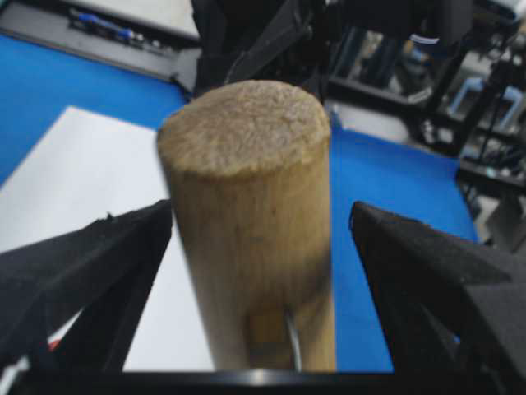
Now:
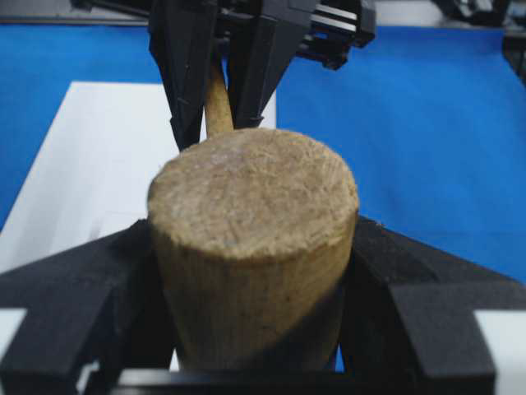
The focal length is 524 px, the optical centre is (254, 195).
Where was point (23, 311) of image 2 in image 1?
moved
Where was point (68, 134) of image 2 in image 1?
[54, 152]
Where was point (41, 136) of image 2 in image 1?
[28, 147]
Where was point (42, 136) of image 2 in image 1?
[29, 147]
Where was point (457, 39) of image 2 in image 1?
[417, 159]
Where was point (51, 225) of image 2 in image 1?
[20, 230]
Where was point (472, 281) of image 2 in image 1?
on the gripper
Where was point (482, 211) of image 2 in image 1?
hidden
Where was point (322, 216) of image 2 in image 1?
moved
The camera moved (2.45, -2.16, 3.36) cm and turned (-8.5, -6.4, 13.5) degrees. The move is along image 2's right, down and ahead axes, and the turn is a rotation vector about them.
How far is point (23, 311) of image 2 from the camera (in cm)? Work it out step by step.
In image 1: it moved, so can't triangulate
Depth ~ 9.0 cm
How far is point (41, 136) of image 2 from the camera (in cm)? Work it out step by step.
In image 1: (28, 147)
Lens distortion: small
With the camera's turn undone = (28, 147) rotated by (8.5, 6.4, -13.5) degrees = (77, 118)
Disparity in x = 77 - 41 = 36 px
Pixels from centre = 77 - 254 = -177 px
Depth = (focal length * move right - pixels from centre * move ahead) / disparity = (524 * 2.45 - (-177) * 3.36) / 36 = (1283.8 - (-594.72)) / 36 = 1878.52 / 36 = 52.2 cm
